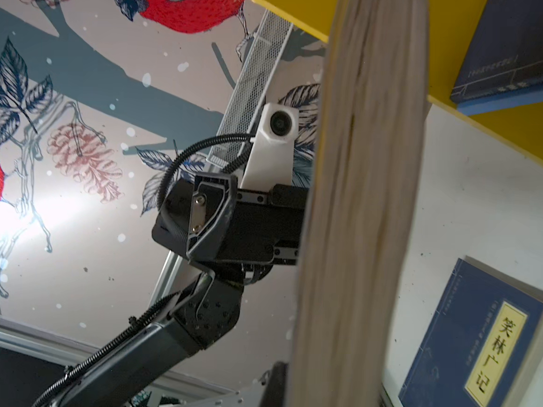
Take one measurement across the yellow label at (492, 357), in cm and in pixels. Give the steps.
True size ≈ 9.2 cm
Opposite edges: (474, 400), (515, 307)
Size in pixels = √((515 − 474)² + (400 − 307)²) = 102 px
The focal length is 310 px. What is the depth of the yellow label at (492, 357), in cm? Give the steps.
Depth = focal length × true size / size in pixels = 310 × 9.2 / 102 = 28.0 cm
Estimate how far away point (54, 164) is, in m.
0.633
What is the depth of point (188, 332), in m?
0.342
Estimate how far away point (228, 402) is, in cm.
40.1
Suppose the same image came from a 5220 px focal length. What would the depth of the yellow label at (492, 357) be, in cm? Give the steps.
Depth = focal length × true size / size in pixels = 5220 × 9.2 / 102 = 470.8 cm
